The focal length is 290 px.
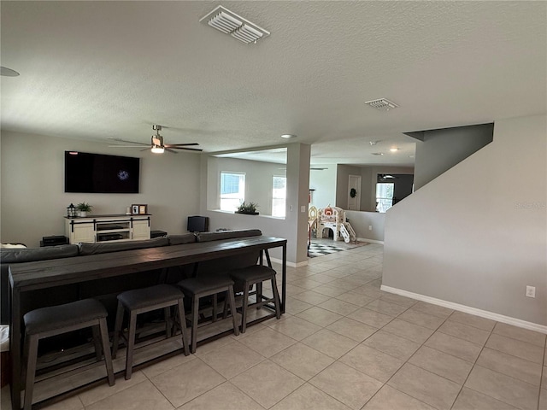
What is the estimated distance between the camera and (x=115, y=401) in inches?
76.8

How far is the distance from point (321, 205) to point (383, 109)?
7148 mm

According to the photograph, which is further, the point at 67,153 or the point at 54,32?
the point at 67,153

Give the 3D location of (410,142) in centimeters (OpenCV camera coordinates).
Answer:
(261, -119, 545)

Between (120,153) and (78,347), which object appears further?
(120,153)

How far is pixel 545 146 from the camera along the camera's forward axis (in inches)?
122

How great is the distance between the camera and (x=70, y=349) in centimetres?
250

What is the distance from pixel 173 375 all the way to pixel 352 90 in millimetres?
2814

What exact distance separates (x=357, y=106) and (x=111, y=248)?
282cm

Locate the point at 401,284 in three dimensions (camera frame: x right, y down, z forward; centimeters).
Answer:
(188, 116, 421)

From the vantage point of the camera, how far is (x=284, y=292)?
342 cm

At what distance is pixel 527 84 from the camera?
2.36 meters

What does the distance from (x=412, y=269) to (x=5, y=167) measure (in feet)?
23.3

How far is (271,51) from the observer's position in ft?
6.35

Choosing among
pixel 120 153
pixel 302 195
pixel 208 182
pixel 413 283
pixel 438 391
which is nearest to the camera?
pixel 438 391

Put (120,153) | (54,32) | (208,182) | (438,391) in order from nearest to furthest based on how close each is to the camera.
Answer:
(54,32) < (438,391) < (120,153) < (208,182)

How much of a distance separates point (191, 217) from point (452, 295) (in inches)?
241

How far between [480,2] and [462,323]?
3.25 m

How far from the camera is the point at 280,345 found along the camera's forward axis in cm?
272

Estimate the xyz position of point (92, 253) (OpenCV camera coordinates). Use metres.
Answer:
(-1.57, 0.42, 2.49)

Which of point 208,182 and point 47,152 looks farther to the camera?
point 208,182

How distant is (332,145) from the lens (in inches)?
233

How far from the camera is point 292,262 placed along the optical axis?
555cm
